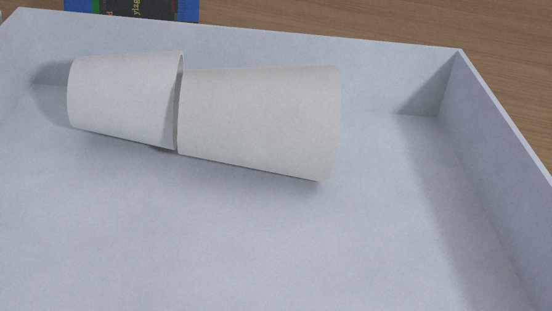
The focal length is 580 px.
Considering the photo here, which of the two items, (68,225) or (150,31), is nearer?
(68,225)

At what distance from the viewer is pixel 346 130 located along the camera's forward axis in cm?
53.6

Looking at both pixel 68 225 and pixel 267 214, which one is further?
pixel 267 214

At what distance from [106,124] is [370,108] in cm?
25.6

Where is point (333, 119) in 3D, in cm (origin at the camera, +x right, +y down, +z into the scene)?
(4.0, -2.5, 40.6)

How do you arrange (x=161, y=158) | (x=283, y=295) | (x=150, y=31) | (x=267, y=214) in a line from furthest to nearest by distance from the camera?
(x=150, y=31)
(x=161, y=158)
(x=267, y=214)
(x=283, y=295)

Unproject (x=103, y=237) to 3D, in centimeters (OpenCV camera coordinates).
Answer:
(-11.5, 5.4, 38.6)

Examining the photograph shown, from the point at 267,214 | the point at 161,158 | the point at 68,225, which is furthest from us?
the point at 161,158

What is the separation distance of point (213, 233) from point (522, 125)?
0.358 m

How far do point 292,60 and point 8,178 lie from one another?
10.26 inches

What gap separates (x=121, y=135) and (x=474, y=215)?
0.281m

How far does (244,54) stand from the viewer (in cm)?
53.2

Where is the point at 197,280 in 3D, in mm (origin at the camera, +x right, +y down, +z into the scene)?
(-49, 78, 363)

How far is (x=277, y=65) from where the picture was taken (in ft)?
1.770

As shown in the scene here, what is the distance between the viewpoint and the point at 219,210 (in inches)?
16.61

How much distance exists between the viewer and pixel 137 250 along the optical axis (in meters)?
0.379

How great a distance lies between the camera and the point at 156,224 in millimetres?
401

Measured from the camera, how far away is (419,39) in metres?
0.754

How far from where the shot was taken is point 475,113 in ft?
1.596

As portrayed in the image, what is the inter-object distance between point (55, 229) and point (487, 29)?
0.657m

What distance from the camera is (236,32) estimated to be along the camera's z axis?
0.520 m

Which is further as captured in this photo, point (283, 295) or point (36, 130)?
point (36, 130)

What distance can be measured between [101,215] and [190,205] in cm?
6.2
